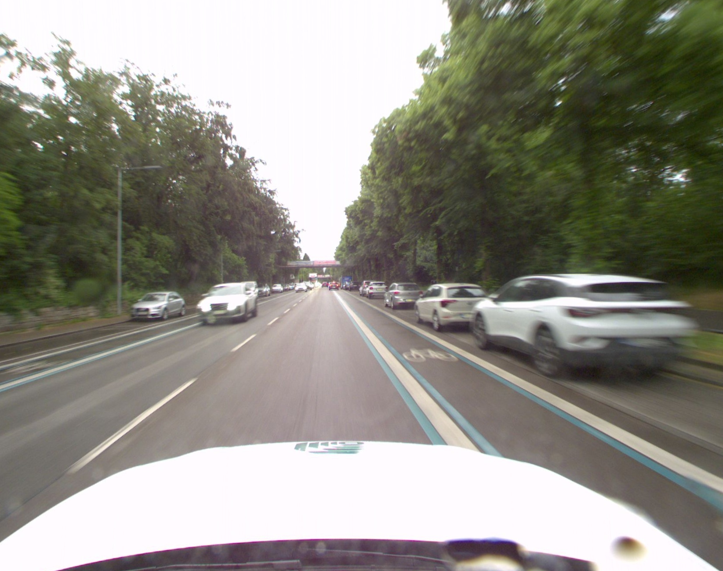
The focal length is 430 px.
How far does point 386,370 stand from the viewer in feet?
24.1

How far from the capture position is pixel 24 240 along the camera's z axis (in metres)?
17.0

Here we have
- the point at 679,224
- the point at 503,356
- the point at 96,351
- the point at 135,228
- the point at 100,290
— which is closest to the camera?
the point at 503,356

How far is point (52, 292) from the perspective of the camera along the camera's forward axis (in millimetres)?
17469

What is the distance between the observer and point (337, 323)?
15255 mm

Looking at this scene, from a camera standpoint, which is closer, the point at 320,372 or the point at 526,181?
the point at 320,372

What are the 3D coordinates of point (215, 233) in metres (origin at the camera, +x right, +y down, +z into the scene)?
(-12.15, -4.20, 33.98)

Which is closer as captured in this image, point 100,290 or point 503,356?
point 503,356

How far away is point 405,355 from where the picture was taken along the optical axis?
28.6 feet

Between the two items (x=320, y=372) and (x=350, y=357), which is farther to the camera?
(x=350, y=357)

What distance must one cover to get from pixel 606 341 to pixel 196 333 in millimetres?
11380

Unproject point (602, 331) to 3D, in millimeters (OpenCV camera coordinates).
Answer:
(3328, 632, 6320)

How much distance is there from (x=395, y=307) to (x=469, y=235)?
10.2 metres

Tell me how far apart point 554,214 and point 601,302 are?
21.9 meters

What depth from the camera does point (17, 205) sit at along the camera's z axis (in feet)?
41.4

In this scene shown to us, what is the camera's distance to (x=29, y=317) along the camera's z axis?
51.2 ft

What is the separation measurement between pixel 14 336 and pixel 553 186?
24.5m

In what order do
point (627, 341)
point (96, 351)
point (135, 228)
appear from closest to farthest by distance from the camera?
point (627, 341)
point (96, 351)
point (135, 228)

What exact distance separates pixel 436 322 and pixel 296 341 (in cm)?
459

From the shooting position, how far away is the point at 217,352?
9209 millimetres

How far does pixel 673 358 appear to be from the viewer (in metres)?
6.44

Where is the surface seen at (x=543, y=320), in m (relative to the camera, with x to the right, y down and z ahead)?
(2.87, 0.55, 7.14)

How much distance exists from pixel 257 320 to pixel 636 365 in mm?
13386
